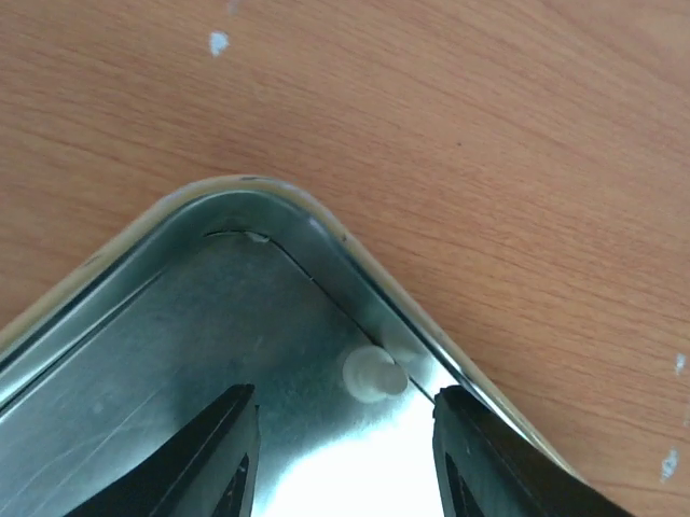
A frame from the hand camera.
The scene depth at pixel <530, 263> is 6 inches.
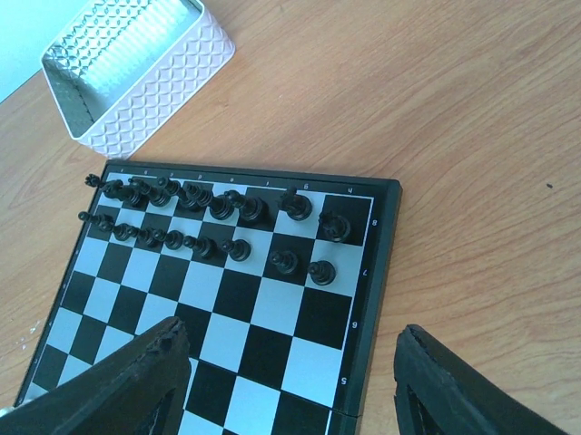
The scene depth at pixel <428, 210> is 9 inches.
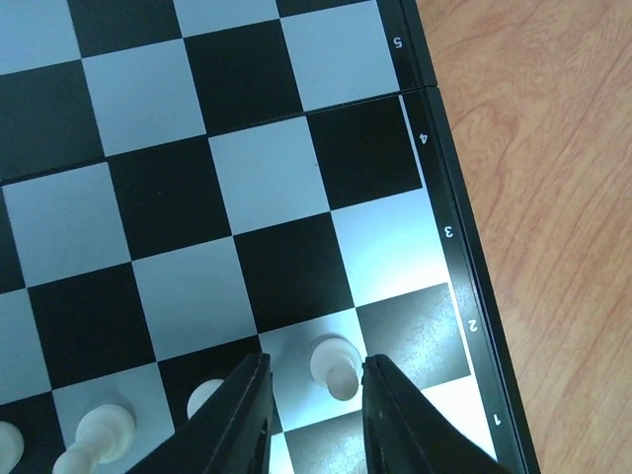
The scene depth at pixel <182, 235> is 5 inches.
